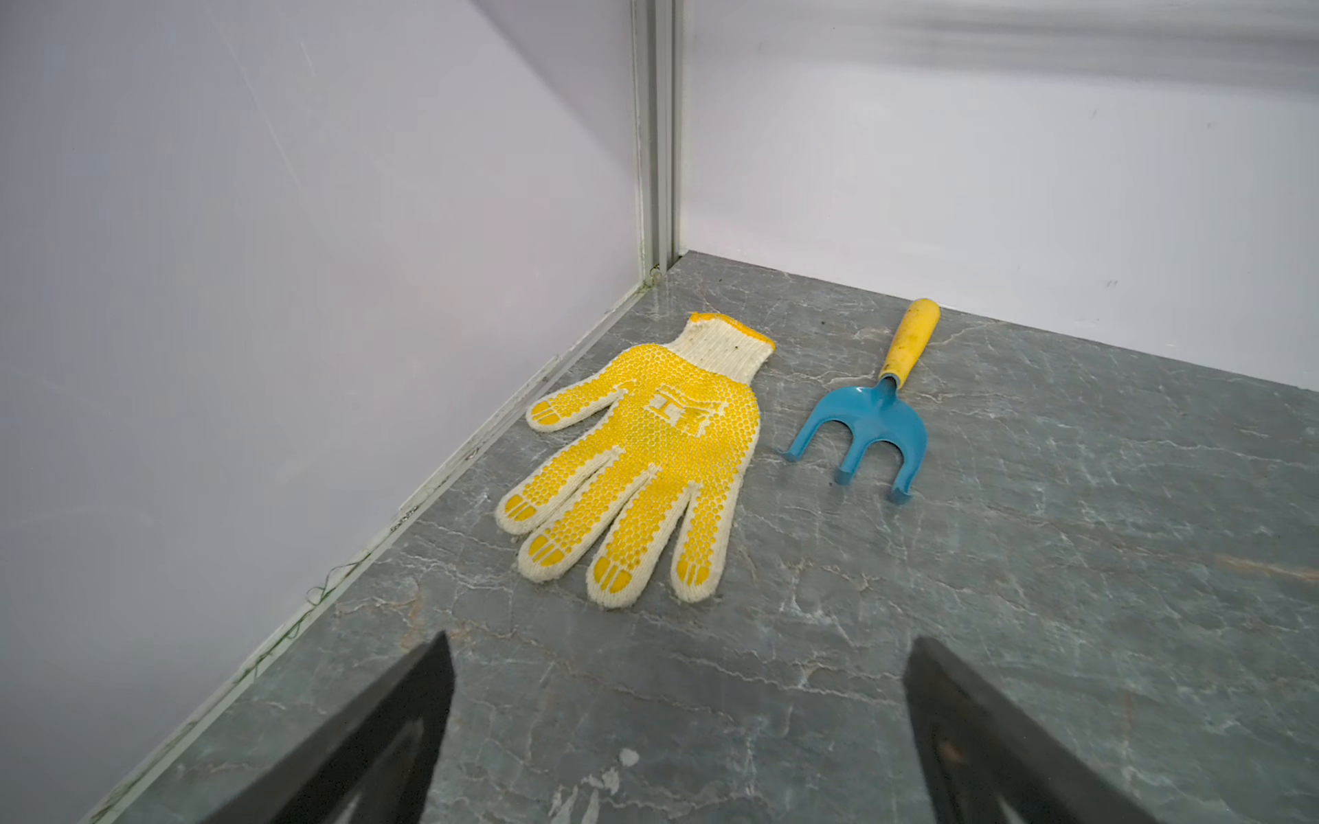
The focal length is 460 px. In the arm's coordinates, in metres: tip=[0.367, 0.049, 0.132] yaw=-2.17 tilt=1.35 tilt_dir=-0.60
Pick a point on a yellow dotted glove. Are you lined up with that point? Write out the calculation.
Yellow dotted glove: pixel (657, 461)
Going straight down, the gripper lands at: (661, 816)
Gap right in the image ~ -0.004 m
Gap up in the image ~ 0.160 m
Image right, in the arm's axes = (cos(yaw), sin(yaw)) = (cos(-2.17), sin(-2.17)) = (-0.564, -0.826)
Image up, in the arm's axes = (-sin(yaw), cos(yaw)) = (0.826, -0.564)
Move = gap right * image right + gap up * image up = -0.004 * (-0.564, -0.826) + 0.160 * (0.826, -0.564) = (0.134, -0.087) m
New position = tip + move = (0.367, 0.049) + (0.134, -0.087) = (0.501, -0.038) m
Length of the move = sqrt(0.134**2 + (-0.087)**2) = 0.160 m
Lined up (within 0.02 m)? 0.160 >= 0.02, so no
